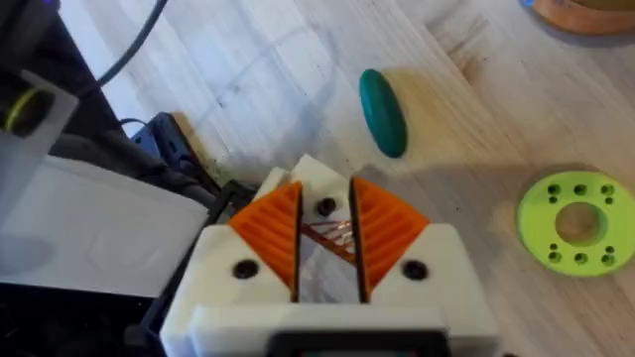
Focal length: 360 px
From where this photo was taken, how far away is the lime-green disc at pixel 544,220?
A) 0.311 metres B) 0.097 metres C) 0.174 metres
A

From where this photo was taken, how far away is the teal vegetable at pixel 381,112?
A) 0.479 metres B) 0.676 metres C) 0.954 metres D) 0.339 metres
D

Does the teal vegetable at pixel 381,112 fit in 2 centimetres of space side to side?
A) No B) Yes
A

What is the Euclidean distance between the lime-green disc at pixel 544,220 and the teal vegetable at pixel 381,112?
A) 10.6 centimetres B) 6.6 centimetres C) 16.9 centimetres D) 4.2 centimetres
C

